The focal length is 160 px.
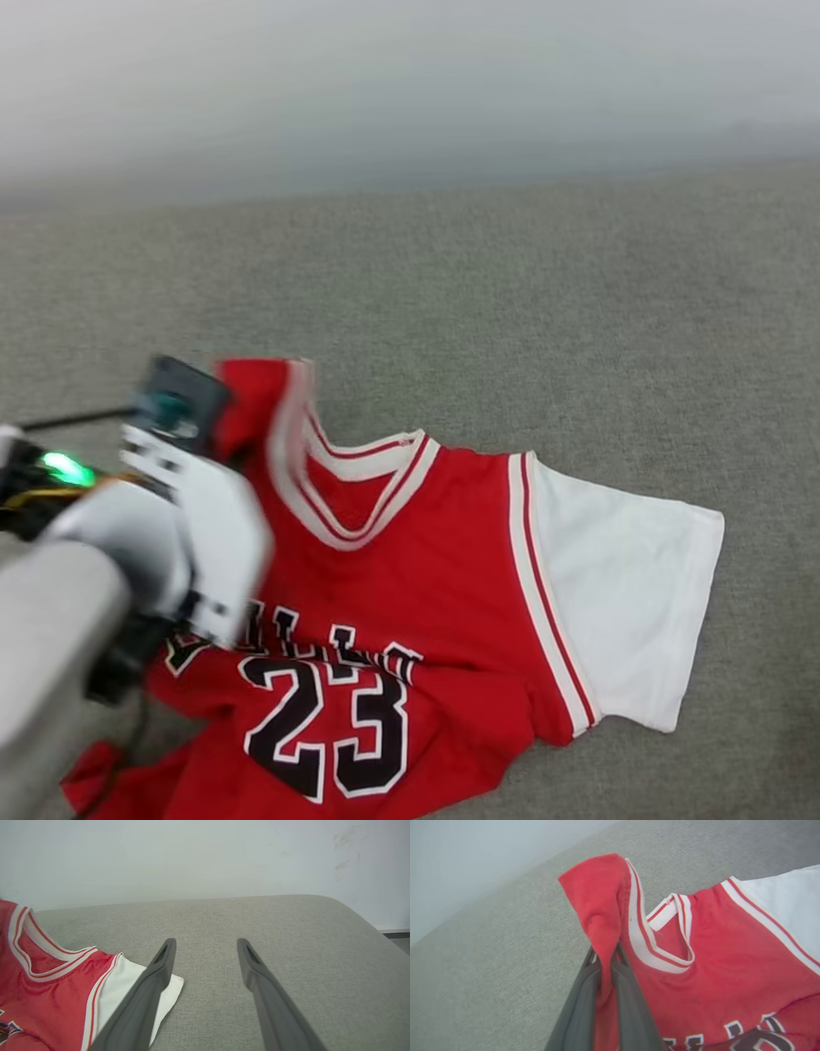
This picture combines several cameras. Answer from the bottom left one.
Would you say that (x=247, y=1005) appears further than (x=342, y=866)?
No

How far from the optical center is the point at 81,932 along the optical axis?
34.4 cm

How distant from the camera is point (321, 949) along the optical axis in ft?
0.858

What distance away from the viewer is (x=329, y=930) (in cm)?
29.6

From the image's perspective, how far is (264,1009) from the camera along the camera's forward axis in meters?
0.068

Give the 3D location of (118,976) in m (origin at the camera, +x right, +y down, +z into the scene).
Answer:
(-0.128, 0.065, 0.234)

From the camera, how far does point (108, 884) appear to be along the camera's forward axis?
0.587m

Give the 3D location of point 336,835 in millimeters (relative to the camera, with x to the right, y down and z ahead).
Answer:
(414, -307, 466)

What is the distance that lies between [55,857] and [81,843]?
0.422 feet

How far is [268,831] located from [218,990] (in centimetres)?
49.6

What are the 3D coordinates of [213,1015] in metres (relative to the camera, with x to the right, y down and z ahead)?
(0.011, 0.100, 0.191)

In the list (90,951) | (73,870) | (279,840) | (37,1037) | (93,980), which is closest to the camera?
(37,1037)

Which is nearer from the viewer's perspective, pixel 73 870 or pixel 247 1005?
pixel 247 1005

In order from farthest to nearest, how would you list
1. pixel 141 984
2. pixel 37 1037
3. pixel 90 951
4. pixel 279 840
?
pixel 279 840, pixel 90 951, pixel 37 1037, pixel 141 984

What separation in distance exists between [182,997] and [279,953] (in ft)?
0.554

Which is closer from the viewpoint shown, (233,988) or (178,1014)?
(178,1014)

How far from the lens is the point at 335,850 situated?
492 millimetres

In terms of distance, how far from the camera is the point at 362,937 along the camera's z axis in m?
0.282

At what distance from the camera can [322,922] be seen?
12.47 inches

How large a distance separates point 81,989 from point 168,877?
1.460ft

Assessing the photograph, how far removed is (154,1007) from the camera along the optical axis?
0.070 meters

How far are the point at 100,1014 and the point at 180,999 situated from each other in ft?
0.342

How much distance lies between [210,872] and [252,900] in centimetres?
20.8
